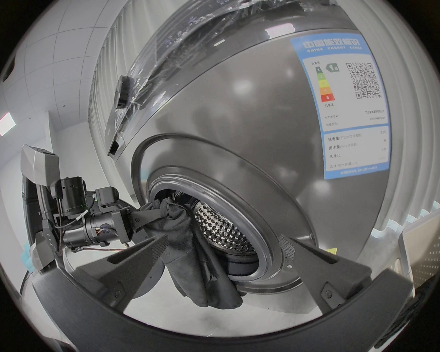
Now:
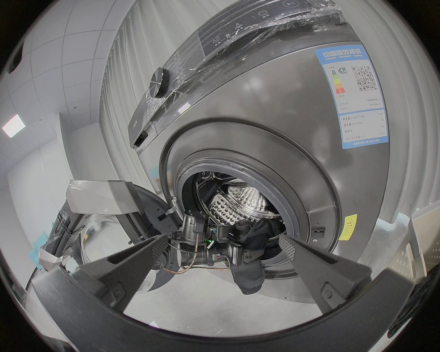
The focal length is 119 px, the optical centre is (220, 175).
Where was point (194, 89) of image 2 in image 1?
[150, 99]
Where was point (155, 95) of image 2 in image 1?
[117, 106]
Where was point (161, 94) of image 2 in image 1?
[122, 104]
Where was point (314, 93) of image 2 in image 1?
[289, 103]
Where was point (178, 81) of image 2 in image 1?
[135, 91]
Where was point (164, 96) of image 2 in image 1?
[125, 106]
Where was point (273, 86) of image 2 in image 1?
[233, 94]
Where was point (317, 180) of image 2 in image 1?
[290, 211]
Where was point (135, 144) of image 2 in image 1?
[110, 153]
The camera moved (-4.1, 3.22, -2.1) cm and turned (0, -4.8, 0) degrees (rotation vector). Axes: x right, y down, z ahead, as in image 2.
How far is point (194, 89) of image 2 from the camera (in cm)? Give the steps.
Same point in image 1: (150, 99)
Lens distortion: too large to triangulate
Estimated depth ≈ 15.2 cm
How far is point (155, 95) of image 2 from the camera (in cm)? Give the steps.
Same point in image 1: (117, 106)
Lens distortion: too large to triangulate
Estimated depth ≈ 17.6 cm
